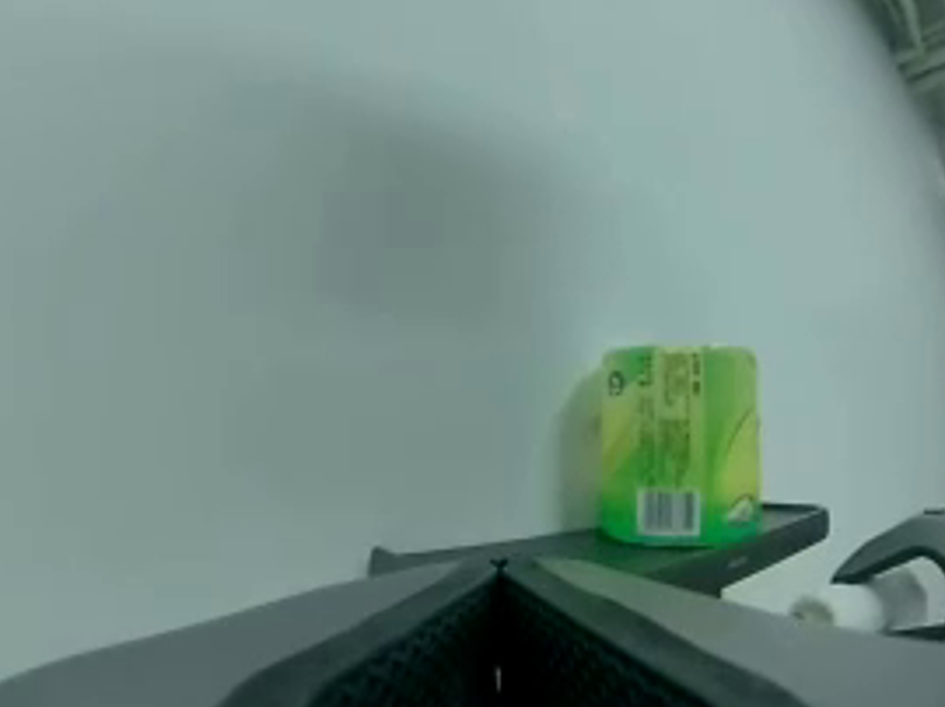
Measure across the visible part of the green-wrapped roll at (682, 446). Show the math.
Actual size ≈ 8.4 cm
Edge pixels: (600, 446), (757, 446)
Apparent size = 757 − 600 = 157 px
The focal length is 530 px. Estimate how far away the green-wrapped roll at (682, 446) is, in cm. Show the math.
Depth = focal length × actual size / apparent size = 530 × 8.4 / 157 = 28.4 cm
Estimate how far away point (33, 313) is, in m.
0.159
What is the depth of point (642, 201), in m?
0.388
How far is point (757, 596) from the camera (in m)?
0.416
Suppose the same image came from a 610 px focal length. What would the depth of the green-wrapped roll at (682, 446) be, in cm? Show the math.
Depth = focal length × actual size / apparent size = 610 × 8.4 / 157 = 32.6 cm
